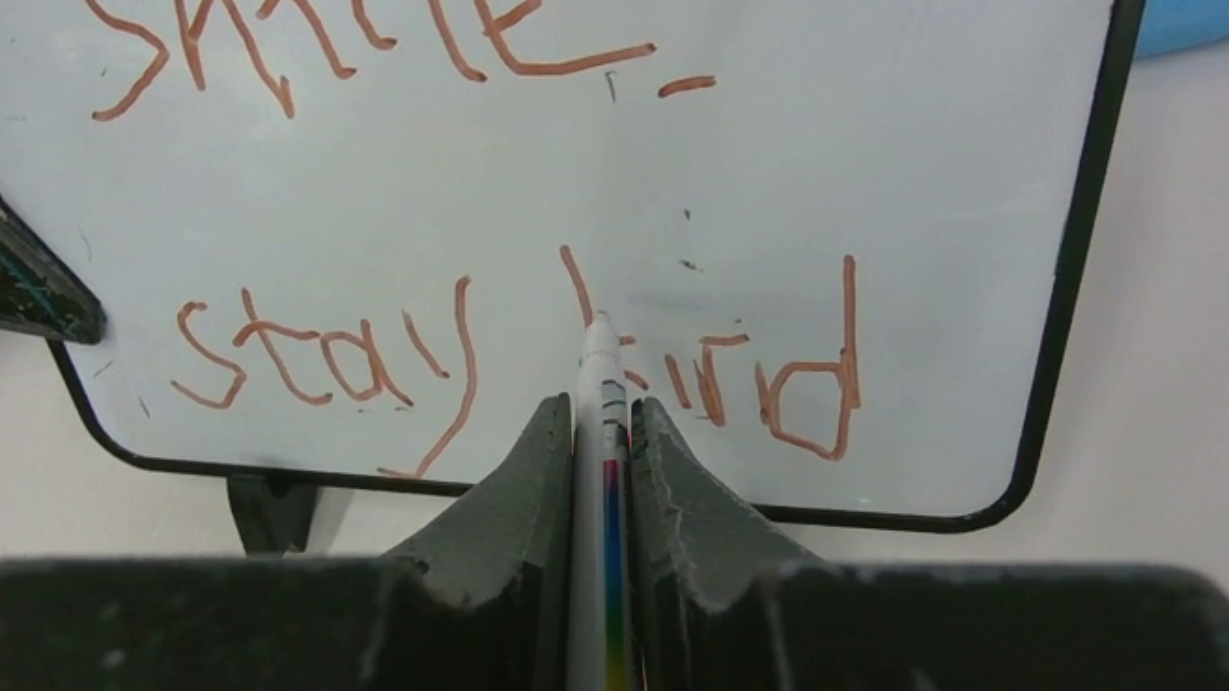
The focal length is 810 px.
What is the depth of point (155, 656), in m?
0.032
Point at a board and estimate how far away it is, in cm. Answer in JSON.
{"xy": [398, 114], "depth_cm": 19.5}
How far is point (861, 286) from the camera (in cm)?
19.3
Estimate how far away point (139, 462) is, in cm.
27.4
